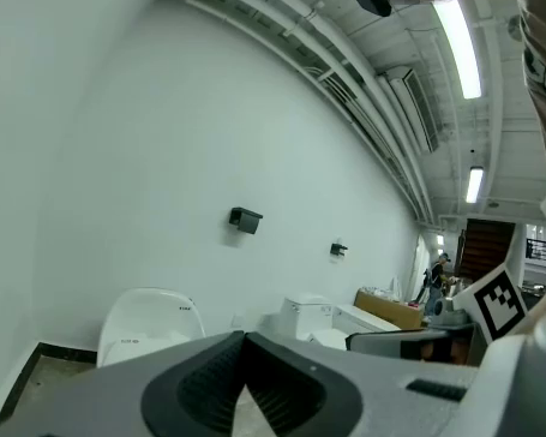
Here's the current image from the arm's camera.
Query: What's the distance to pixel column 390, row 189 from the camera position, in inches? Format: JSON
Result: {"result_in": 114.6}
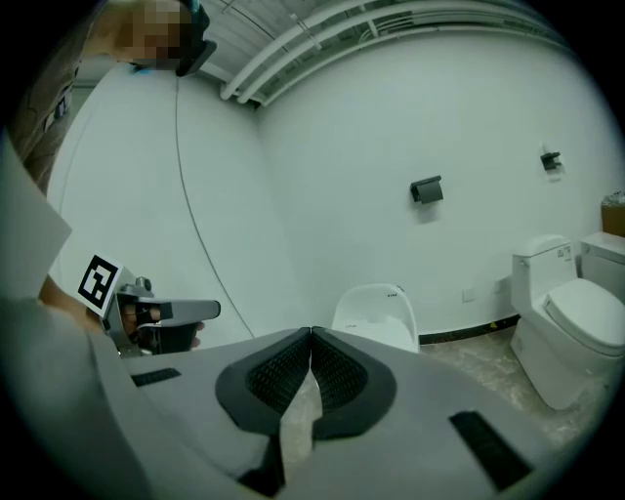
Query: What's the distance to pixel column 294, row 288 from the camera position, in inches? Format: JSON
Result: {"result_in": 49.0}
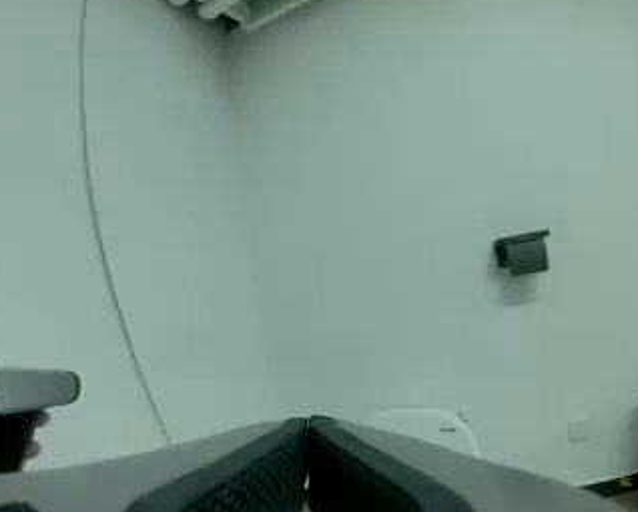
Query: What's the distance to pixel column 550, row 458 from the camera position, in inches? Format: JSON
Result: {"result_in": 33.9}
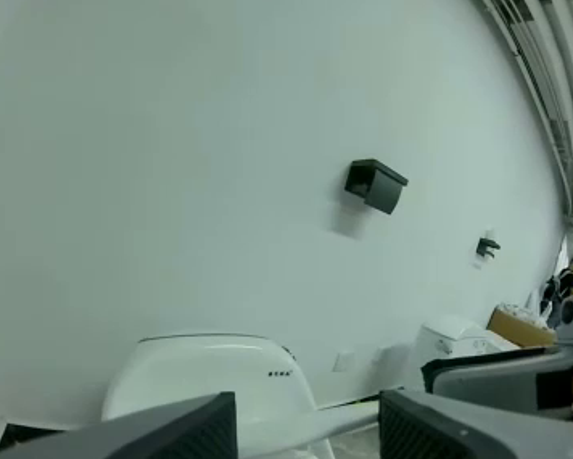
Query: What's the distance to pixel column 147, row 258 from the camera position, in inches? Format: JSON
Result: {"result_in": 22.5}
